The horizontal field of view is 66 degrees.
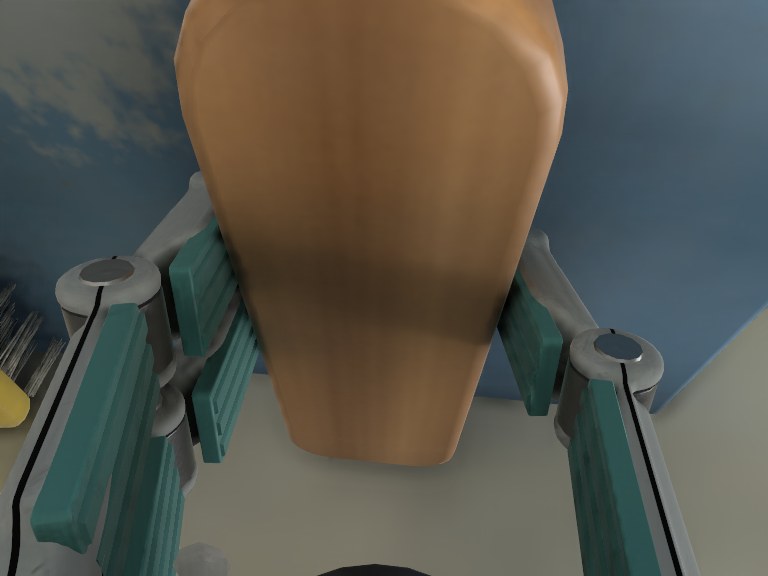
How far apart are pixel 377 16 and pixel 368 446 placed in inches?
5.69

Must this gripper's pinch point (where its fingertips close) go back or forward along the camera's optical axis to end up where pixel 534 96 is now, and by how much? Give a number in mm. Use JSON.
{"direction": "back", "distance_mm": 58}

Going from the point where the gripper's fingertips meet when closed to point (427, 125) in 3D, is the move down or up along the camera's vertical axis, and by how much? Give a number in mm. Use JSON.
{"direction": "up", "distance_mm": 23}

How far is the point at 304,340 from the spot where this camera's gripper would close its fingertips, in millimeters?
19

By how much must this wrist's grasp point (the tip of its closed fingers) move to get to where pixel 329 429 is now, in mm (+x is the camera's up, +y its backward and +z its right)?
(-42, -46, -14)

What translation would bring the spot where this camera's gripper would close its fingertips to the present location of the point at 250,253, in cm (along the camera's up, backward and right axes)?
(0.7, 2.4, -2.2)

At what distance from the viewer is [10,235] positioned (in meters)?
0.182

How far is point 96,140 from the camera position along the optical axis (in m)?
0.145

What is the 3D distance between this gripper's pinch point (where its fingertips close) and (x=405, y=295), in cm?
1.9

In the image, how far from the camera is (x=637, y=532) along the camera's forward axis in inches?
2.72

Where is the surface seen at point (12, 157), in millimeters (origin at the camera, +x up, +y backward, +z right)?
(34, -153, -96)

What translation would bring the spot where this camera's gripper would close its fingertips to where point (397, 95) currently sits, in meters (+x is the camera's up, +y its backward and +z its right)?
(0.026, 0.056, 0.004)

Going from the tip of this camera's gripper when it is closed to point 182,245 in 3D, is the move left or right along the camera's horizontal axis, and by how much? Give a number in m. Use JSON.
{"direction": "left", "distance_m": 0.032}

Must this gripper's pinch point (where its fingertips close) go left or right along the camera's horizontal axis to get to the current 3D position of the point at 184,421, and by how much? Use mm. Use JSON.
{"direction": "left", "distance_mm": 33}

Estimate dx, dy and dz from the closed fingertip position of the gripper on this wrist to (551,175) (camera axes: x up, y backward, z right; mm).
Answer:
(27, -6, 42)

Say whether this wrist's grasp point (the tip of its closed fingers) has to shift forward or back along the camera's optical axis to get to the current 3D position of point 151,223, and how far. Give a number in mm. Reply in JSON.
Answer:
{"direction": "forward", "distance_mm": 37}

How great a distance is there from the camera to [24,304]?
8.59 inches

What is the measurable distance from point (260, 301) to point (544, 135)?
0.067m

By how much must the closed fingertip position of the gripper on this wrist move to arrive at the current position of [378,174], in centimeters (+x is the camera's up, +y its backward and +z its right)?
(1.8, 4.4, 0.2)

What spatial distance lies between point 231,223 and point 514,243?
0.158ft
